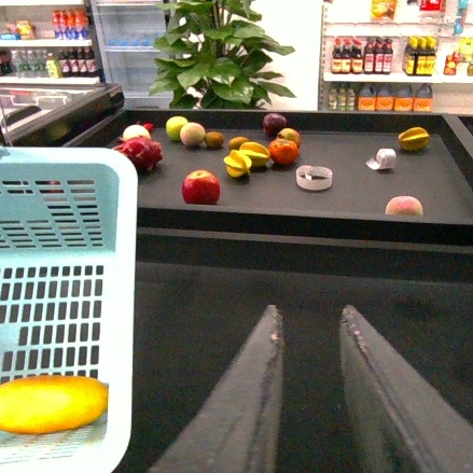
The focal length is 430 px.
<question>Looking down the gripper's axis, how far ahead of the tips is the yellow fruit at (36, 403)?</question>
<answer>roughly 0.183 m</answer>
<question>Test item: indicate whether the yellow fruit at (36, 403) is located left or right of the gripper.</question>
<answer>left</answer>
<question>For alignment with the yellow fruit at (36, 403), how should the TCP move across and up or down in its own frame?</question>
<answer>left 0.224 m, down 0.280 m</answer>
